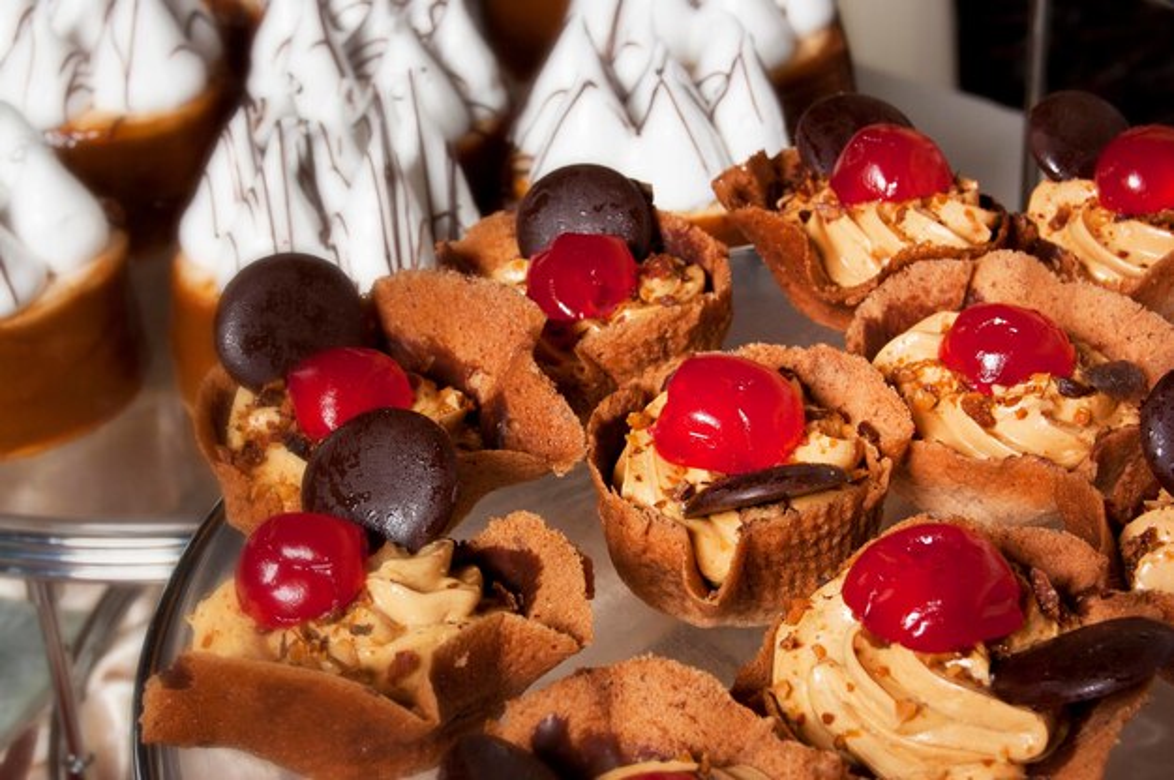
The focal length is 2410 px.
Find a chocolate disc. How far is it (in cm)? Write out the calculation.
Position in the image: (764, 488)
Endpoints: (685, 505), (844, 471)
Apparent size = √((844 − 685)² + (505 − 471)²) = 163 px
Physical size ≈ 2.1 cm
Depth = focal length × physical size / apparent size = 2410 × 2.1 / 163 = 31.0 cm
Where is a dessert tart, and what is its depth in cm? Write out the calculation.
Position in the image: (353, 377)
Endpoints: (203, 385), (552, 385)
Apparent size = 552 − 203 = 349 px
Physical size ≈ 5.0 cm
Depth = focal length × physical size / apparent size = 2410 × 5.0 / 349 = 34.5 cm
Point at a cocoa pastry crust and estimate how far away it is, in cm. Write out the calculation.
Position in the image: (452, 357)
Endpoints: (201, 447), (535, 364)
Apparent size = √((535 − 201)² + (447 − 364)²) = 344 px
Physical size ≈ 5.0 cm
Depth = focal length × physical size / apparent size = 2410 × 5.0 / 344 = 35.0 cm
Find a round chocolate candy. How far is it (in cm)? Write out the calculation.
Position in the image: (385, 477)
Endpoints: (308, 464), (456, 488)
Apparent size = √((456 − 308)² + (488 − 464)²) = 150 px
Physical size ≈ 2.0 cm
Depth = focal length × physical size / apparent size = 2410 × 2.0 / 150 = 32.1 cm
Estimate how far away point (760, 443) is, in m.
0.33
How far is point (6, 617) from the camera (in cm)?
46.2
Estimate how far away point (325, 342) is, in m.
0.35
